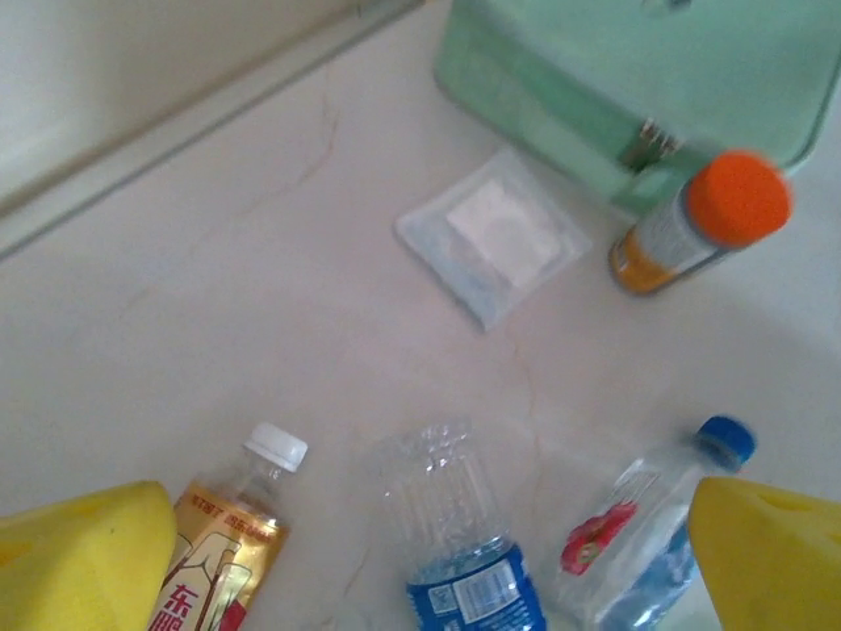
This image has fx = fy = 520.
Does the orange jar @ (737, 203) fit in 2 centimetres of space side to side? Reply YES or NO.
NO

How long does the ribbed white cap @ (270, 441) measure from end to end?
About 3.2 centimetres

How far does the ribbed white cap @ (270, 441) lie from the point of view of this shot?
About 27.7 centimetres

